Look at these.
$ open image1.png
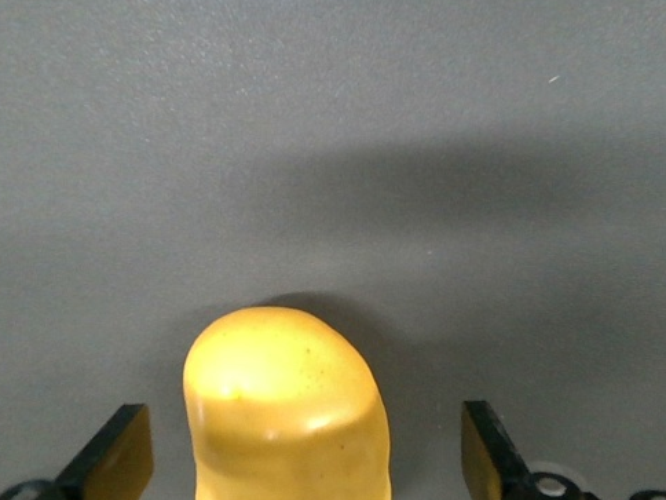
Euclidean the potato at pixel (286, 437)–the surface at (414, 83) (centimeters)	11
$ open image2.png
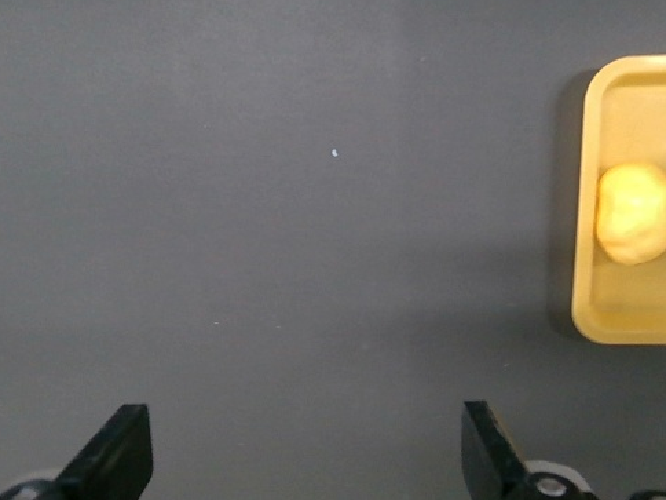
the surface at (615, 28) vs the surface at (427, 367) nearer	surface at (615, 28)
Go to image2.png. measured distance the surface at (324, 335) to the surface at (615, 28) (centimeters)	40
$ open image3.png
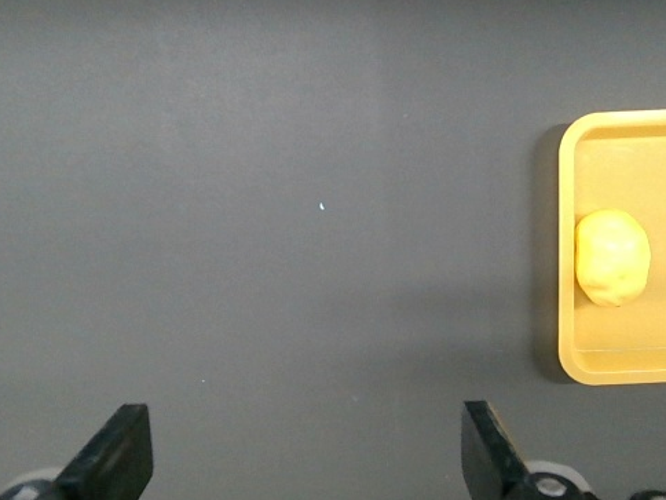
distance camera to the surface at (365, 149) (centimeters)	52
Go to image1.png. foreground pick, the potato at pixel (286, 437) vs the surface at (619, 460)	potato at pixel (286, 437)
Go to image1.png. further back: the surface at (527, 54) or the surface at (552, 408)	surface at (552, 408)
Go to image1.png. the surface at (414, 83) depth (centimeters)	17
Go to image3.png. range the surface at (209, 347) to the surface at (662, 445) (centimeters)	49
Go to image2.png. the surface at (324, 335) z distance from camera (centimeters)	56
